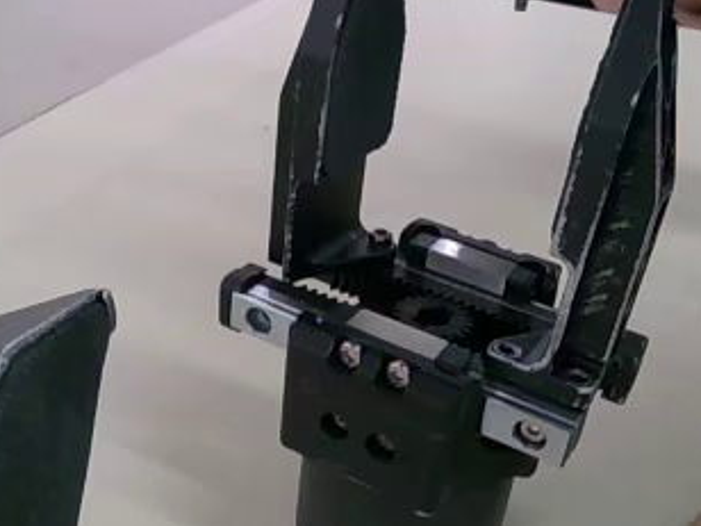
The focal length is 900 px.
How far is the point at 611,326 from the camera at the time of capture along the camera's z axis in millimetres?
158

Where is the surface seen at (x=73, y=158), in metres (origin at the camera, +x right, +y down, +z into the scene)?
(-0.112, -0.043, 0.362)

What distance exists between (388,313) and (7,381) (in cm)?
12.2

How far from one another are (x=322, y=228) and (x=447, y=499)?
60 millimetres

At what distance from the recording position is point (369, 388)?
160mm

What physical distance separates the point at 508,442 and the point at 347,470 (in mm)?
32

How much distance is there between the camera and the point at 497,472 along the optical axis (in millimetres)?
178

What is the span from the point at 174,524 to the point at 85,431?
0.123 m

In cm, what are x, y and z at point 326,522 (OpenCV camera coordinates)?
(-0.5, 5.6, 19.2)

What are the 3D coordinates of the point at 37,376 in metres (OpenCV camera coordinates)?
(-0.027, 0.010, 0.078)

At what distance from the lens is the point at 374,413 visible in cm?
16.3

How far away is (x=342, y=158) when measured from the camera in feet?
0.584

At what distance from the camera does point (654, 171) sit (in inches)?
5.59

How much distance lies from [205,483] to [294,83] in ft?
0.342

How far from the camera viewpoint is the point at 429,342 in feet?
0.540

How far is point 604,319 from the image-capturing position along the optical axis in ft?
0.518

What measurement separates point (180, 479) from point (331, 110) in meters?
0.103

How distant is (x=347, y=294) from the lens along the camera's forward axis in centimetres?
19.3
